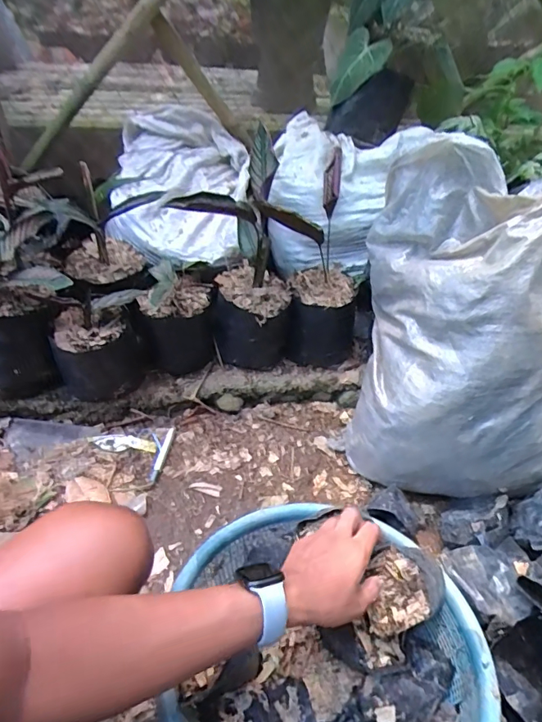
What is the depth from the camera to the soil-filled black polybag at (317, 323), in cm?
102.3
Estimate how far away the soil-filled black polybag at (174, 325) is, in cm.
96.3
